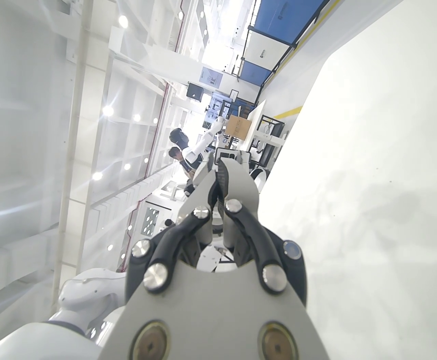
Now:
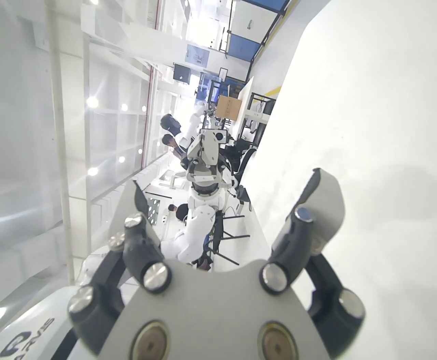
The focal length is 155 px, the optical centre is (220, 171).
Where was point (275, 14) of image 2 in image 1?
[287, 46]
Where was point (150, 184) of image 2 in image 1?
[151, 194]
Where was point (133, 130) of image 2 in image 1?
[142, 139]
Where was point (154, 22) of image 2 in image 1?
[174, 46]
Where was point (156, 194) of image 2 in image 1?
[156, 205]
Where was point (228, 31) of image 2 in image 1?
[241, 58]
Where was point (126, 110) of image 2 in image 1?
[138, 121]
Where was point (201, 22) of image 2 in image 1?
[217, 48]
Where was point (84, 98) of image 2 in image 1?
[100, 106]
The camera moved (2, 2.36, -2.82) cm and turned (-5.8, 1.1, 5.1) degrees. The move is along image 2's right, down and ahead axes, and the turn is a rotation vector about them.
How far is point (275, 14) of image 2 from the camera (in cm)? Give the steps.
In image 1: (287, 46)
Lens distortion: small
Without the rotation = (287, 46) rotated by (5.8, -1.1, -5.1) degrees = (277, 13)
Parallax in x = 277 - 275 = 2 px, too small to triangulate
Estimated depth ≈ 302.7 cm
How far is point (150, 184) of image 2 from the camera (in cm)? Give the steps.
In image 1: (151, 194)
Lens distortion: small
Without the rotation = (151, 194) rotated by (5.8, -1.1, -5.1) degrees = (150, 184)
Parallax in x = 150 - 150 = 0 px, too small to triangulate
Estimated depth ≈ 582.0 cm
